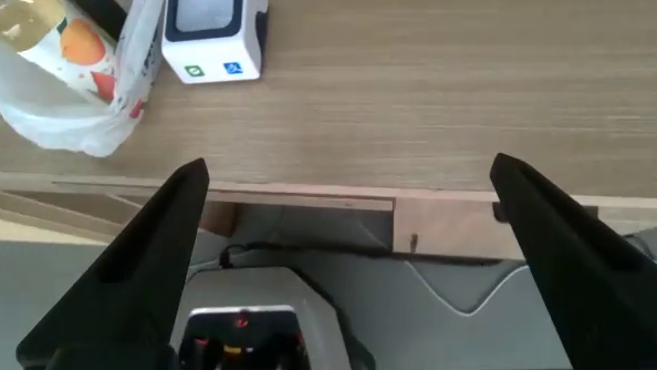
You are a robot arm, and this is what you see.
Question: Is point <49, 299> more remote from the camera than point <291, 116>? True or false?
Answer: true

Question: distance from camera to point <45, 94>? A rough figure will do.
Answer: roughly 35 centimeters

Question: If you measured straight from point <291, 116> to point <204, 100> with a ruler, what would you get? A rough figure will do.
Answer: roughly 11 centimeters

